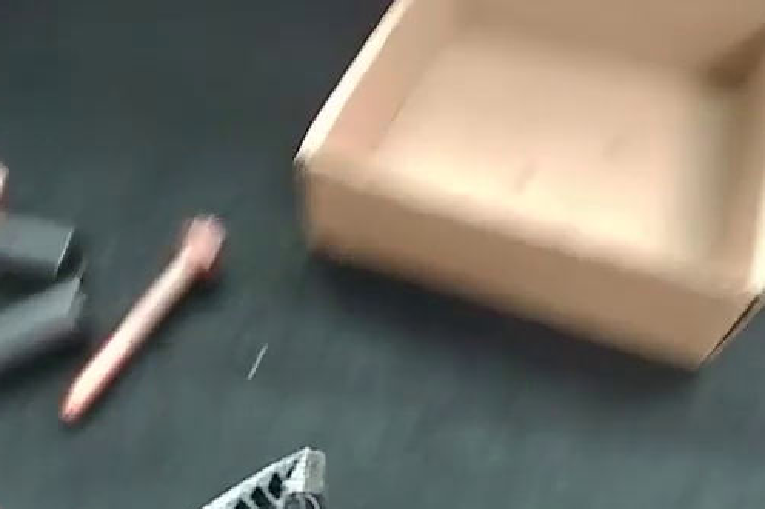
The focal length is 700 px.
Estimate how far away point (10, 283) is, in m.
0.279
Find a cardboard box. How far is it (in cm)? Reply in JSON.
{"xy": [574, 163], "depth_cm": 30.3}
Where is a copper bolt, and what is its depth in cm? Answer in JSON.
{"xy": [197, 251], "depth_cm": 26.3}
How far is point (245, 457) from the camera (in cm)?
23.2
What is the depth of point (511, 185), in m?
0.297
